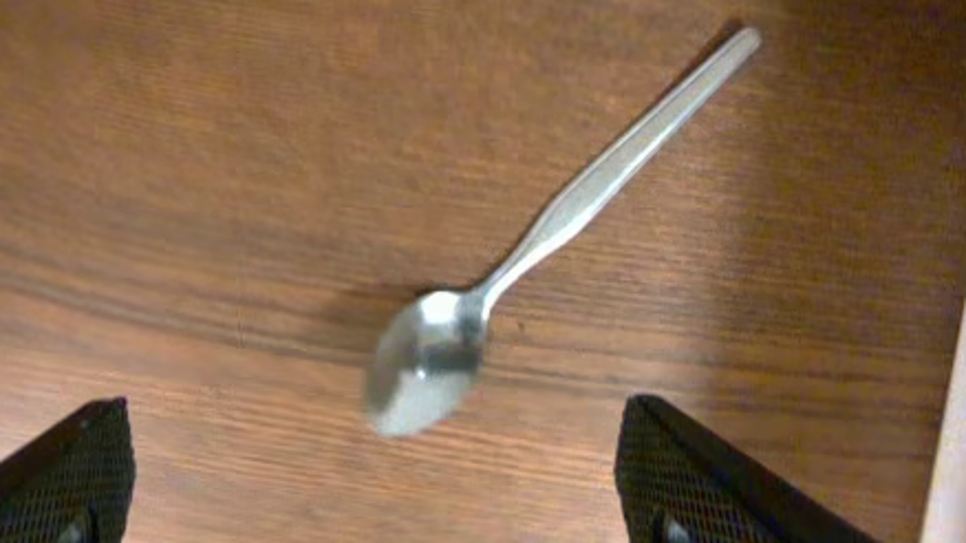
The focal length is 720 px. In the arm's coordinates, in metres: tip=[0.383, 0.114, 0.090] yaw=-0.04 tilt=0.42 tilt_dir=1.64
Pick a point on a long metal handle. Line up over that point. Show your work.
Long metal handle: pixel (585, 195)
Going straight down, the gripper lands at: (393, 293)
Gap right in the image: about 0.051 m
Gap up in the image: about 0.027 m
Image right, in the arm's axes = (cos(yaw), sin(yaw)) = (cos(-0.04), sin(-0.04)) = (0.999, -0.040)
Image up, in the arm's axes = (-sin(yaw), cos(yaw)) = (0.040, 0.999)
Move = gap right * image right + gap up * image up = 0.051 * (0.999, -0.040) + 0.027 * (0.040, 0.999) = (0.052, 0.025) m
New position = tip + move = (0.383, 0.114) + (0.052, 0.025) = (0.435, 0.139) m
Distance to move = sqrt(0.052^2 + 0.025^2) = 0.058 m
Lined up before the move (within 0.02 m)? 0.058 >= 0.02, so no
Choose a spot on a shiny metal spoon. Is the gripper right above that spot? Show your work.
Shiny metal spoon: pixel (424, 367)
Going straight down, the gripper lands at: (393, 293)
Gap right in the image: about 0.009 m
Gap up in the image: about -0.021 m
Image right, in the arm's axes = (cos(yaw), sin(yaw)) = (cos(-0.04), sin(-0.04)) = (0.999, -0.040)
Image up, in the arm's axes = (-sin(yaw), cos(yaw)) = (0.040, 0.999)
Move = gap right * image right + gap up * image up = 0.009 * (0.999, -0.040) + (-0.021) * (0.040, 0.999) = (0.008, -0.021) m
New position = tip + move = (0.383, 0.114) + (0.008, -0.021) = (0.391, 0.093) m
Distance to move = sqrt(0.008^2 + (-0.021)^2) = 0.022 m
Lined up (within 0.02 m)? 0.022 >= 0.02, so no
